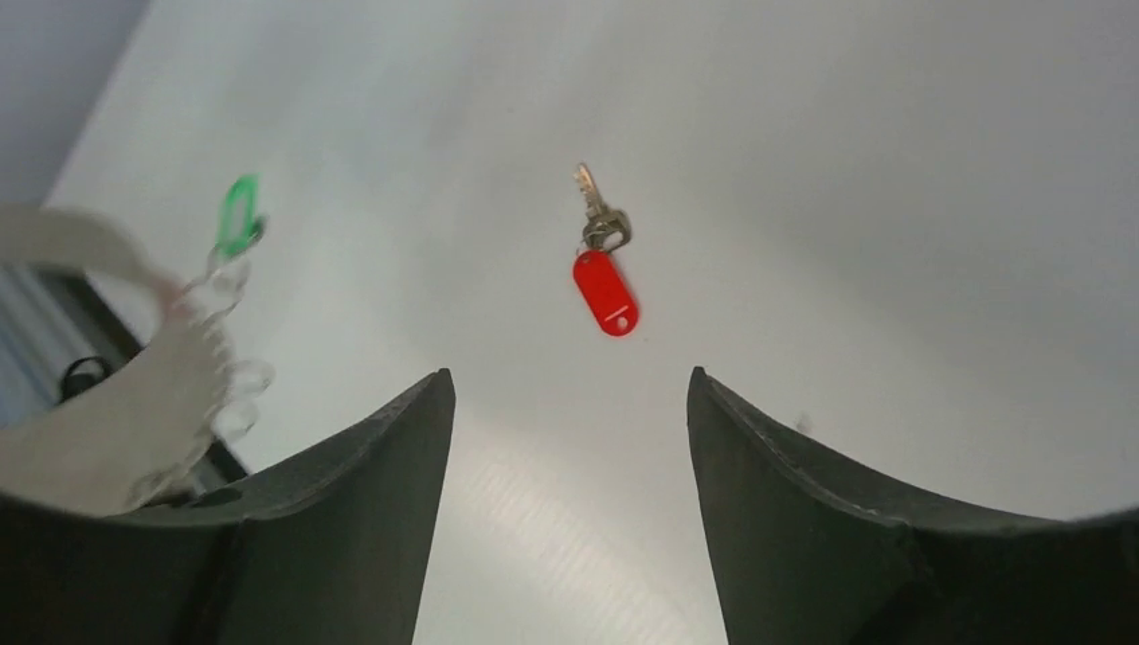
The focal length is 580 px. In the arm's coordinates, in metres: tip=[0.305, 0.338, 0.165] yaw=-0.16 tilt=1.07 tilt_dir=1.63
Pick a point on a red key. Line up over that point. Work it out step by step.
Red key: at (603, 292)
Going straight down, the gripper lands at: (684, 393)
Error right in the image ≈ -0.040 m
Error up in the image ≈ 0.053 m
Image right, in the arm's axes = (cos(yaw), sin(yaw)) = (cos(-0.16), sin(-0.16)) = (0.987, -0.159)
Image up, in the arm's axes = (-sin(yaw), cos(yaw)) = (0.159, 0.987)
Move = error right · image right + error up · image up = -0.040 · (0.987, -0.159) + 0.053 · (0.159, 0.987) = (-0.031, 0.059) m
Target = tip + move = (0.305, 0.338) + (-0.031, 0.059) = (0.274, 0.397) m
Length of the move = √((-0.031)² + 0.059²) = 0.067 m
Lined up already (within 0.02 m)? 0.067 ≥ 0.02, so no
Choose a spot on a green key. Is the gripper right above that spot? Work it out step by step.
Green key: at (239, 212)
Going straight down, the gripper lands at: (684, 393)
Error right in the image ≈ -0.313 m
Error up in the image ≈ 0.130 m
Image right, in the arm's axes = (cos(yaw), sin(yaw)) = (cos(-0.16), sin(-0.16)) = (0.987, -0.159)
Image up, in the arm's axes = (-sin(yaw), cos(yaw)) = (0.159, 0.987)
Move = error right · image right + error up · image up = -0.313 · (0.987, -0.159) + 0.130 · (0.159, 0.987) = (-0.288, 0.178) m
Target = tip + move = (0.305, 0.338) + (-0.288, 0.178) = (0.017, 0.516) m
Length of the move = √((-0.288)² + 0.178²) = 0.339 m
Lined up (within 0.02 m)? 0.339 ≥ 0.02, so no
